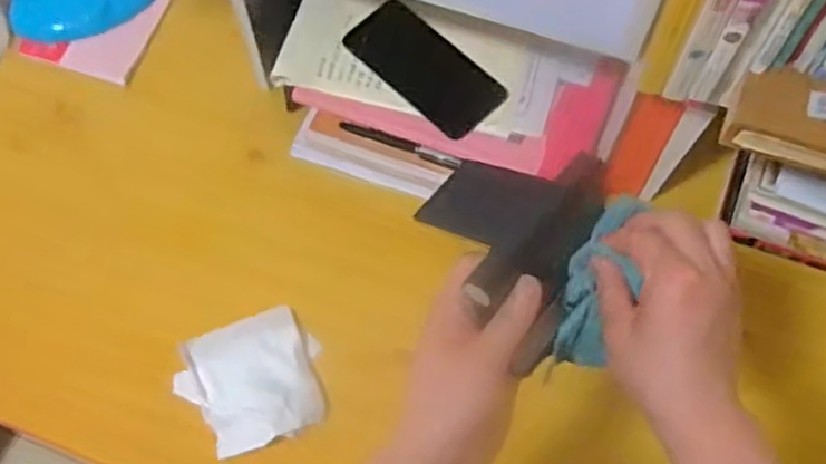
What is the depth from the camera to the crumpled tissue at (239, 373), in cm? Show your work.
Edges: (176, 395), (314, 340)
Physical size across the line of sight: about 14.3 cm
Apparent size = sqrt((314 - 176)^2 + (395 - 340)^2) = 149 px
Focal length: about 780 px
Depth = focal length * physical size / apparent size = 780 * 14.3 / 149 = 74.9 cm
